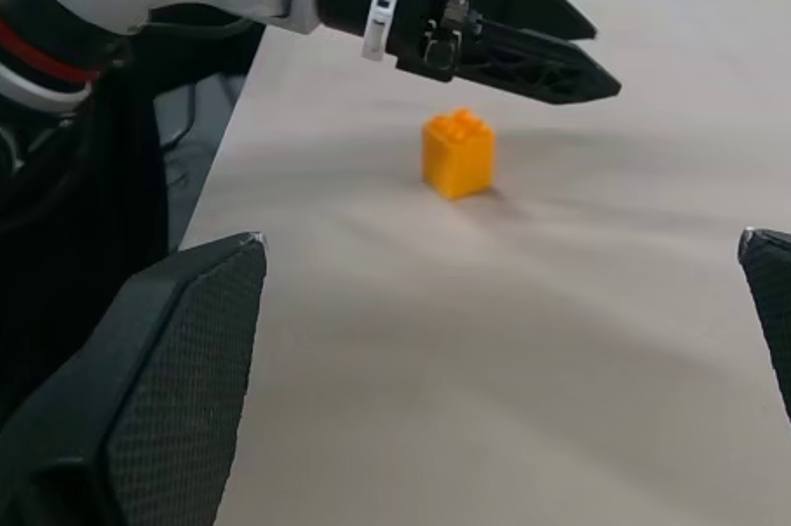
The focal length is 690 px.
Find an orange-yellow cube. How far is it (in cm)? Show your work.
Pixel: (460, 150)
Edges: (459, 108), (459, 199)
Apparent size = 199 − 108 = 91 px
Real size ≈ 4.9 cm
Depth = focal length × real size ÷ apparent size = 690 × 4.9 ÷ 91 = 37.2 cm
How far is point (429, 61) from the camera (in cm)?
29.7
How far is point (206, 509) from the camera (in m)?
0.076
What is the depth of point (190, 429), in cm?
7.3
